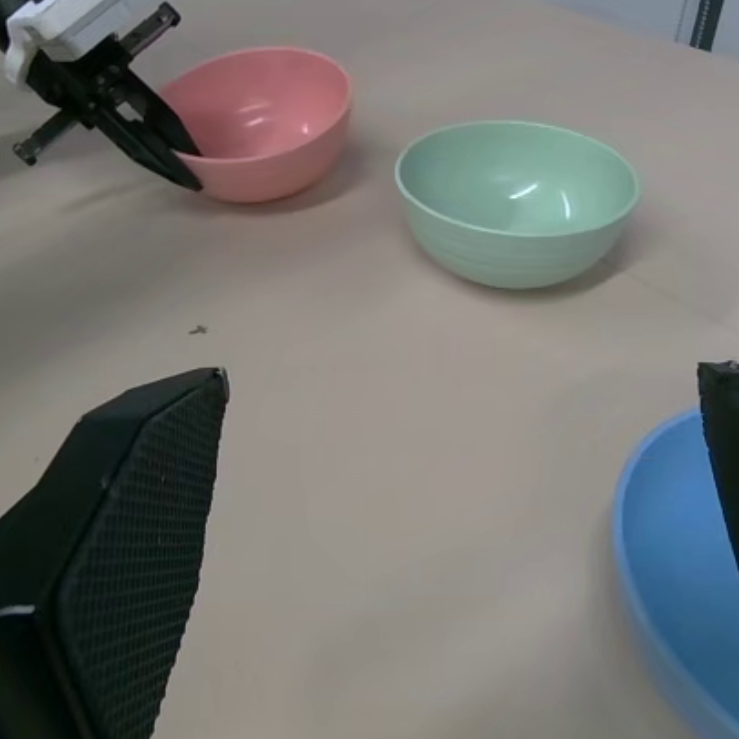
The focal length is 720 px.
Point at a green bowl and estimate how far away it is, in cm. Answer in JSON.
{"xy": [514, 202], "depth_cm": 43.6}
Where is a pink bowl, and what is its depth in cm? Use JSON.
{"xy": [264, 111], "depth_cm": 50.0}
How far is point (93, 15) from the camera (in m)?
0.371
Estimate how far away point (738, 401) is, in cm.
9.0
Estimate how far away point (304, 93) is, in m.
0.493
